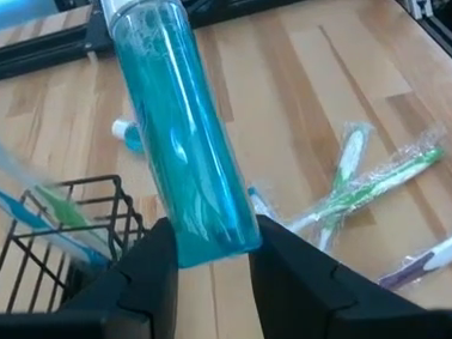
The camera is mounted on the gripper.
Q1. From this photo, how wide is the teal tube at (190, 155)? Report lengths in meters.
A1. 0.020 meters

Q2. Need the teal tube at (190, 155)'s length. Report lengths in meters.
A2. 0.067 meters

